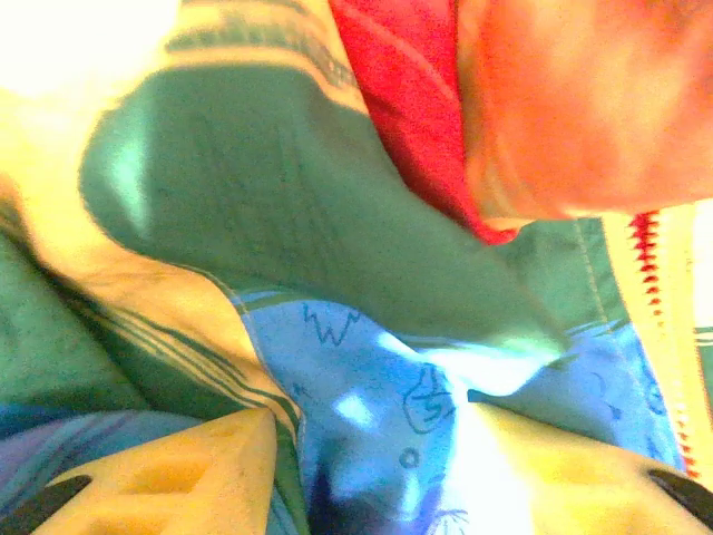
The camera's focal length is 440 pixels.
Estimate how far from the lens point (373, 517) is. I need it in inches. around 3.5 inches
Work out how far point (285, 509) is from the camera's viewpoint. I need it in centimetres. around 9.0 centimetres
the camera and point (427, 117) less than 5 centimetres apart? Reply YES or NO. NO
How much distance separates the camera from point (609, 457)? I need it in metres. around 0.067 metres
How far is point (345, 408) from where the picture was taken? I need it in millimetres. around 83 millimetres
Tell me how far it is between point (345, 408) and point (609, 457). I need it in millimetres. around 45 millimetres
